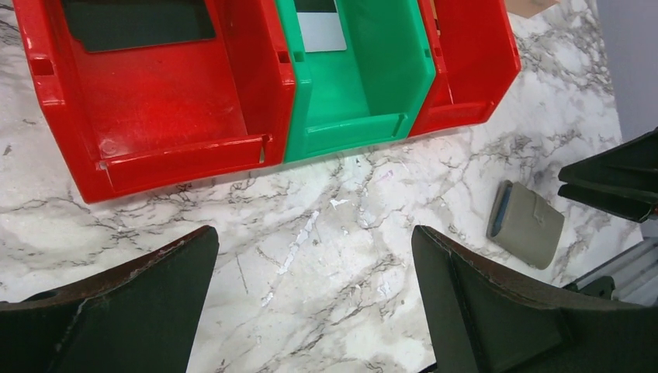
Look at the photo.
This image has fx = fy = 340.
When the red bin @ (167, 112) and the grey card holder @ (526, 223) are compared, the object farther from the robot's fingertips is the grey card holder.
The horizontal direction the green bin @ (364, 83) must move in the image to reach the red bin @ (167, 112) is left.
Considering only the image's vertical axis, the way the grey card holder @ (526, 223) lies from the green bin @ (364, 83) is down.
